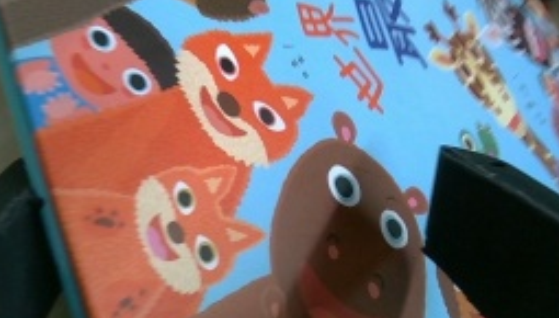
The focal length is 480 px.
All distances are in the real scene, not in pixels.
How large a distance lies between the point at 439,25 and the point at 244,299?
150mm

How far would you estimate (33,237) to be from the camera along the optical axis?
69 millimetres

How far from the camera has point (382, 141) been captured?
136 millimetres

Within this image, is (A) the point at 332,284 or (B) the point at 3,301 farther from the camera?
(A) the point at 332,284

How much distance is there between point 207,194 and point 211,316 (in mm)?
21

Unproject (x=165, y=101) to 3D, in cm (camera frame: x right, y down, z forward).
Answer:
(-2.1, -1.1, 8.7)

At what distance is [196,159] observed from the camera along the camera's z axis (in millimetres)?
87

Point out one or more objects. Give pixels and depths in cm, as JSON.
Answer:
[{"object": "cover", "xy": [318, 51], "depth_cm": 13.2}]

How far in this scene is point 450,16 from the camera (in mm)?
202

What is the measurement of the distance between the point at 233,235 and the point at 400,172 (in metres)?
0.07

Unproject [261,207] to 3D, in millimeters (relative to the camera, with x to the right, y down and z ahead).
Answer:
(-4, 9, 93)

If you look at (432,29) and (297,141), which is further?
(432,29)

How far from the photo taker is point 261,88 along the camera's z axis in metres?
0.10

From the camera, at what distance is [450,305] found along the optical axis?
4.97 inches

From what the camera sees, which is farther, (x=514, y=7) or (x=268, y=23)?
(x=514, y=7)

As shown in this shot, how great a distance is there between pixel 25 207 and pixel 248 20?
0.07 m

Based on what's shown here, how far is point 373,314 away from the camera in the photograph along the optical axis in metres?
0.10

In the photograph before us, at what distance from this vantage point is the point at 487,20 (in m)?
0.22
